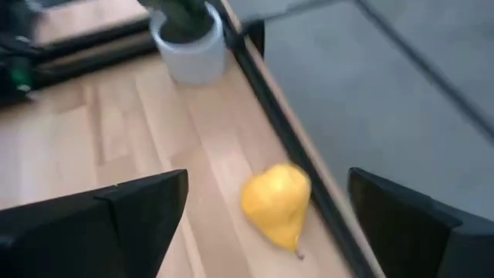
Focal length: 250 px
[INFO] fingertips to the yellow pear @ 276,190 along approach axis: 0.133 meters
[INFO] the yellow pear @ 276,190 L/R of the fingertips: right
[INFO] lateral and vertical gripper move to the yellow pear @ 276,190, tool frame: 0.022 meters to the right; 0.088 meters down
